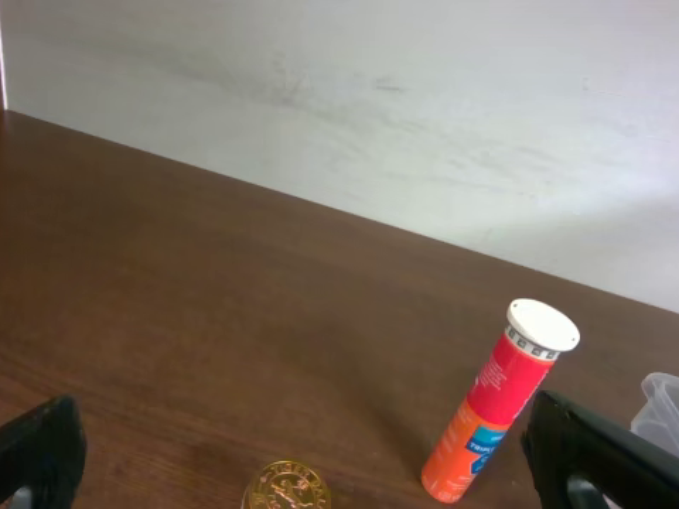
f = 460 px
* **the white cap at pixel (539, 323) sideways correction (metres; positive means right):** 0.11
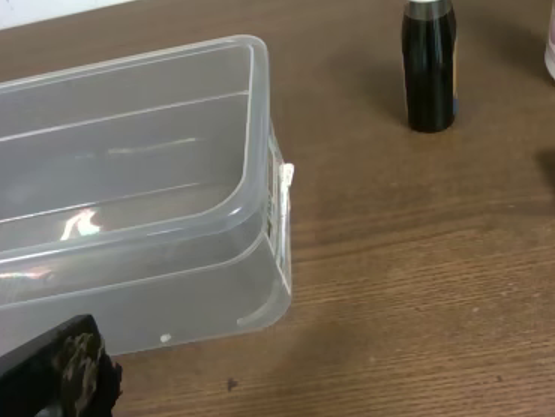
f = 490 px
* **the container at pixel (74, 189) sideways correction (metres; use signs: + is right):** -0.18
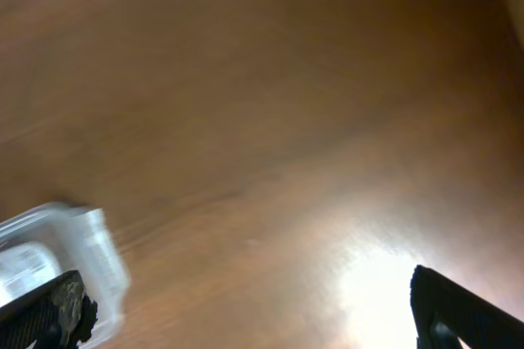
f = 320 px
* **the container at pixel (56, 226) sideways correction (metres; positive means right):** -0.21
